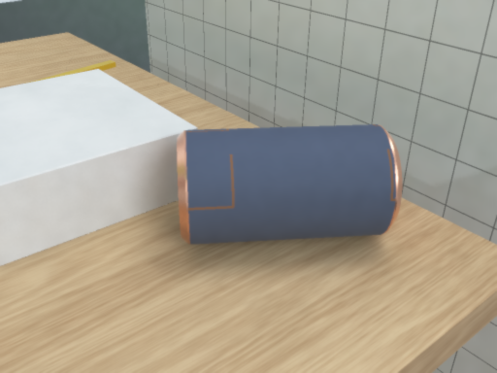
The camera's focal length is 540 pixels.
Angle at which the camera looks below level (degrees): 30°
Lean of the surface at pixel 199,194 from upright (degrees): 24°
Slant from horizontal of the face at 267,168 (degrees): 45°
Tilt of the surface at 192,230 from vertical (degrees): 16°
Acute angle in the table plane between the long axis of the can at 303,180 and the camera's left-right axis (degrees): 6°
